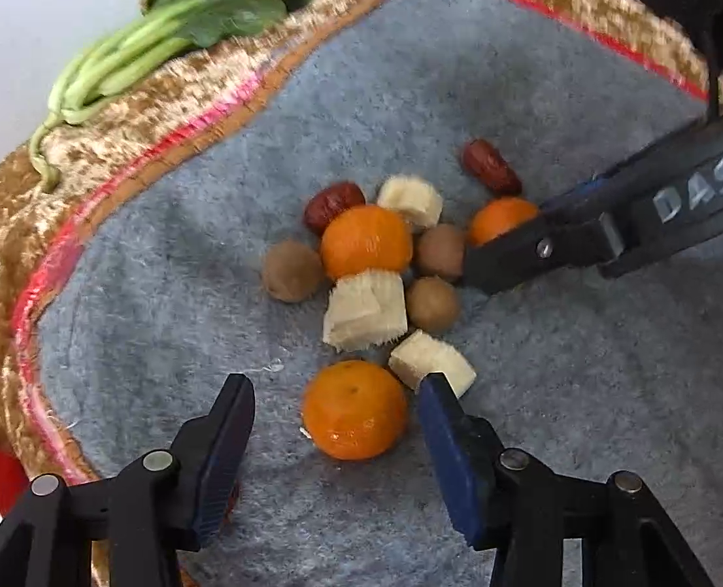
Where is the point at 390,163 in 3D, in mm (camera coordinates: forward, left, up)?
(181, -14, 60)

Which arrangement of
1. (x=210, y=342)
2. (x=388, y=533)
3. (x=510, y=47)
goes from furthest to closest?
(x=510, y=47) → (x=210, y=342) → (x=388, y=533)

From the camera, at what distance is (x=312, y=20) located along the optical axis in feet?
0.77

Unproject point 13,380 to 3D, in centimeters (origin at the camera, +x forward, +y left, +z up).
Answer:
(12.9, 15.7, -4.2)

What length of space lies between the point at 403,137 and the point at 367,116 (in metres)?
0.02

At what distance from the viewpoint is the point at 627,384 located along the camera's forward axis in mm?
133

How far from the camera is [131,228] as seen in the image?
150 millimetres

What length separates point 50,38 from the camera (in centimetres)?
16.5

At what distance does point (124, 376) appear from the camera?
133mm

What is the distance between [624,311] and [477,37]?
0.19m

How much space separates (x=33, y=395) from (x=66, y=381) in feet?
0.07

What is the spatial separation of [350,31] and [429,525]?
249mm

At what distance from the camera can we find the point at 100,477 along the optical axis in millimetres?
117

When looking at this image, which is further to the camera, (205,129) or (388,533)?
(205,129)

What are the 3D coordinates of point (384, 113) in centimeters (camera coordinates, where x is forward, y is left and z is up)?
(18.3, -1.2, 8.8)

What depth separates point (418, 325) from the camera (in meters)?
0.15

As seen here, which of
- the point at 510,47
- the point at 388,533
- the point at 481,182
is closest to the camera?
the point at 388,533

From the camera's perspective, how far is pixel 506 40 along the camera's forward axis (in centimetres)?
21.6

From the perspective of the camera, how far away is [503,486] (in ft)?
0.23

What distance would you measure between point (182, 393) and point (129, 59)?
214mm

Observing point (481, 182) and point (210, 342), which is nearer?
point (210, 342)

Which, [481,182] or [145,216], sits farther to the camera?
[481,182]

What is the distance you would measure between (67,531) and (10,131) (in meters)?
0.28
